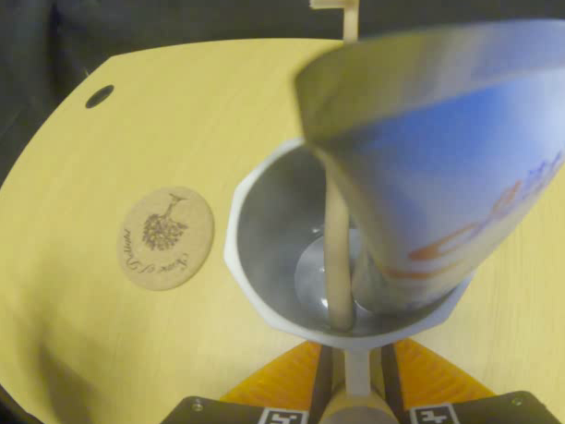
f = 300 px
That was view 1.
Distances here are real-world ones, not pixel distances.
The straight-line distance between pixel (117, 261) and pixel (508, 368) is 308 mm.
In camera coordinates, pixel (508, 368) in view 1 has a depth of 124 mm.
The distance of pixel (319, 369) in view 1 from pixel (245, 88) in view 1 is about 312 mm.
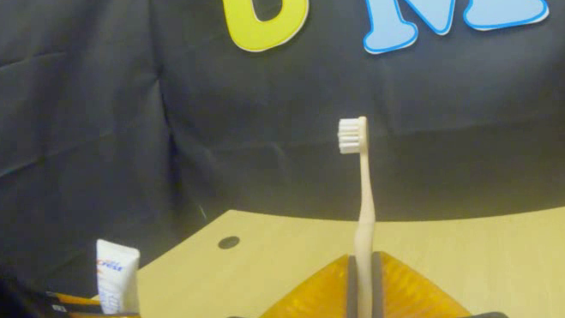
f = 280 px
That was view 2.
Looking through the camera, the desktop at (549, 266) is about 208 mm away.
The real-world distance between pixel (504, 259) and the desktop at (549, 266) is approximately 73 mm.
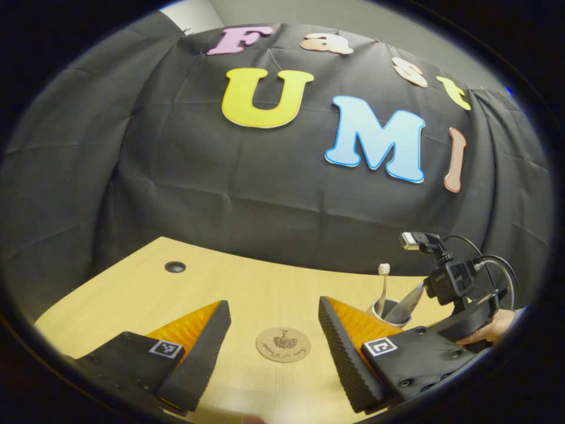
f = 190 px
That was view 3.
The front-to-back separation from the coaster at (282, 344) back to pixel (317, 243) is 427 mm.
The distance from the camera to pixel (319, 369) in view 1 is 109 mm.
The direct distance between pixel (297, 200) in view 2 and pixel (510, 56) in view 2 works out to 629 mm.
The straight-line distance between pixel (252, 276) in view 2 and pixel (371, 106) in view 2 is 432 mm.
